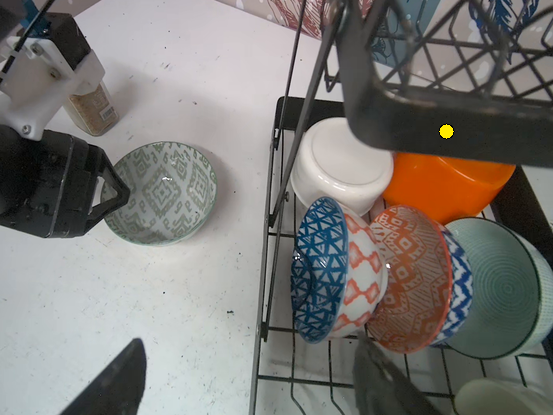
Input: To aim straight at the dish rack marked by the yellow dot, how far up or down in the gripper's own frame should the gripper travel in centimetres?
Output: Up 7.1 centimetres
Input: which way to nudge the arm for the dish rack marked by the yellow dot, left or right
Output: Right
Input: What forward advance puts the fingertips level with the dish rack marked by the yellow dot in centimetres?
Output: 1.0 centimetres
